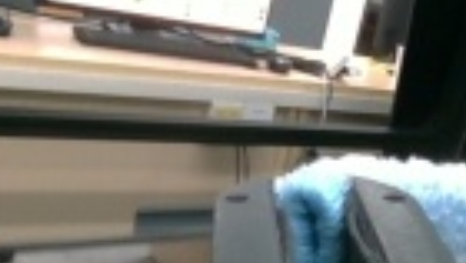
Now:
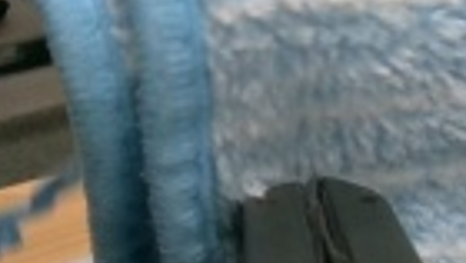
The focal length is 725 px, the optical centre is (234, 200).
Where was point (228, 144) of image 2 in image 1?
out of view
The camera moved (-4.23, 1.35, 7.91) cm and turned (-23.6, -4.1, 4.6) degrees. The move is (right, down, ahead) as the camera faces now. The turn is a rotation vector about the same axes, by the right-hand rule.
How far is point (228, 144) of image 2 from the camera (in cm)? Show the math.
In image 1: out of view, so can't triangulate
Depth by eye ≈ 10.3 cm
